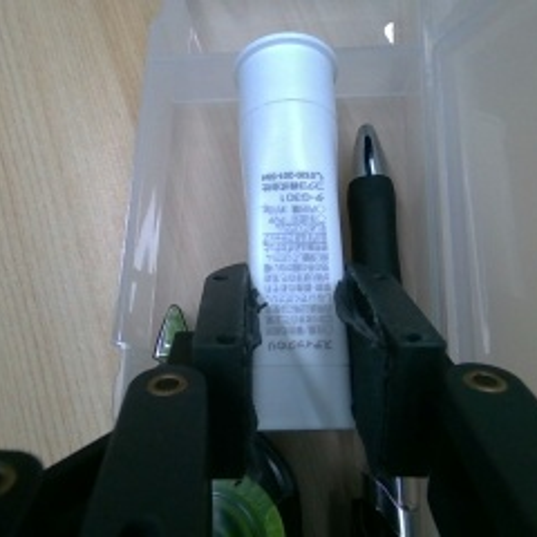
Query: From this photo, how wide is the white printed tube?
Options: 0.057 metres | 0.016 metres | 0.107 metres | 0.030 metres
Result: 0.016 metres
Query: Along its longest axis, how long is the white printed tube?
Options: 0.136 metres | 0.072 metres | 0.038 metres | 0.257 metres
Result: 0.072 metres
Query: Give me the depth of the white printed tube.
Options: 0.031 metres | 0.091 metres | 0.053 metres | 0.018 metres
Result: 0.091 metres
